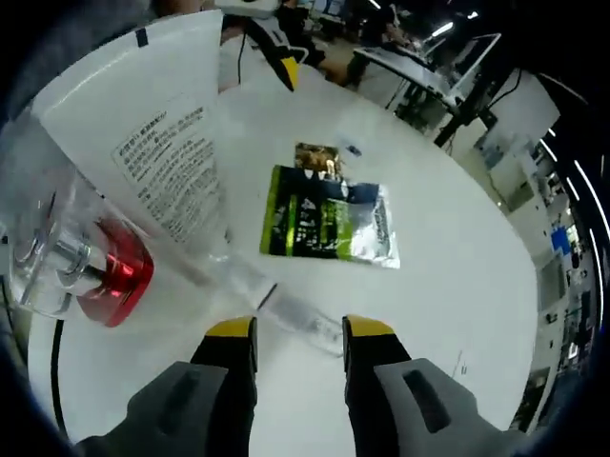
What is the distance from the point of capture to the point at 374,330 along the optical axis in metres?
0.09

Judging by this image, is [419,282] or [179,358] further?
[419,282]

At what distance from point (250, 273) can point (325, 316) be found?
0.08 m

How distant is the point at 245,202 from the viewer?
0.709ft

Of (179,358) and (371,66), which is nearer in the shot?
(179,358)

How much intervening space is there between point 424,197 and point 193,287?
35.0 centimetres

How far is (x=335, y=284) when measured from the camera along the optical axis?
0.20 meters

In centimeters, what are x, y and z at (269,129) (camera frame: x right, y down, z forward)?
(-4.9, -15.5, 28.0)

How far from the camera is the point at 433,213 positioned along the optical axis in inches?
11.08

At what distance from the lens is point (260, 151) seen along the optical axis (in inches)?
10.04

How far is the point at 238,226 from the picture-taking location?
20.2 cm

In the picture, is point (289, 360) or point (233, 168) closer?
point (289, 360)

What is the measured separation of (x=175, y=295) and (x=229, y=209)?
10.6 centimetres

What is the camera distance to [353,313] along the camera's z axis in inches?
7.35

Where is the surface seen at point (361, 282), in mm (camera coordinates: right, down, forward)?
(64, 56, 204)

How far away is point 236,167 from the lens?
0.772 feet

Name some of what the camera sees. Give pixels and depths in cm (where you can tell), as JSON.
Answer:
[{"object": "red-collared bottle", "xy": [81, 271]}, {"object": "white tube", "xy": [157, 143], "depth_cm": 4.5}]

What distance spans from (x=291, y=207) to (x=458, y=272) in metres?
0.28
